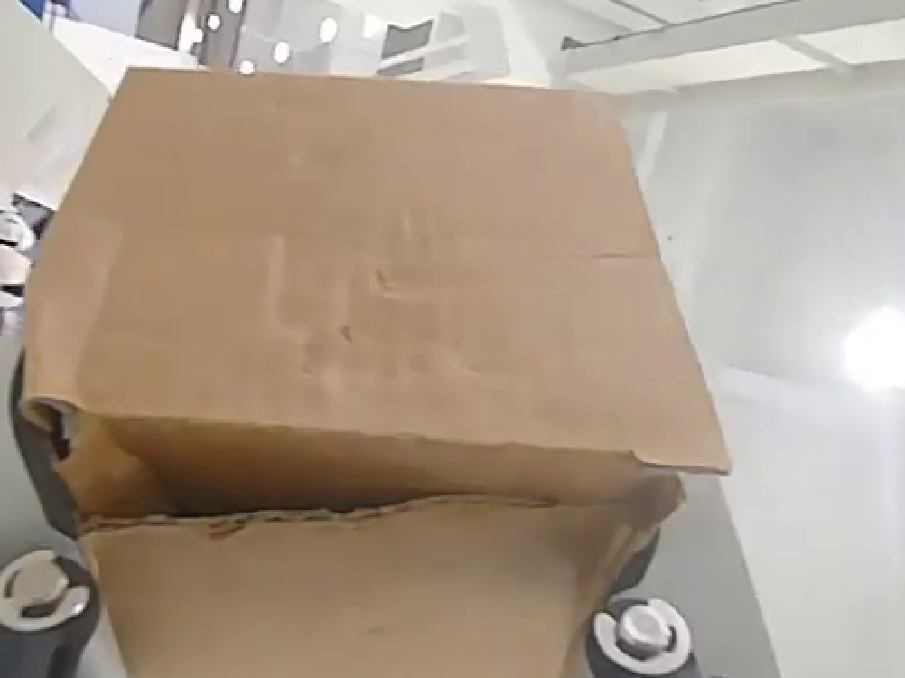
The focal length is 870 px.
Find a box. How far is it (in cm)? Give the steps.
Location: (367, 376)
Edges: (27, 398), (712, 410)
Size in pixels = sqrt((712 - 27)^2 + (410 - 398)^2) = 685 px
Physical size: about 7.6 cm
Distance = focal length * physical size / size in pixels = 870 * 7.6 / 685 = 9.7 cm
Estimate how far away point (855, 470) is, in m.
5.104
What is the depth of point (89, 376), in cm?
9.6
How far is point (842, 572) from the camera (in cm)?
505.3
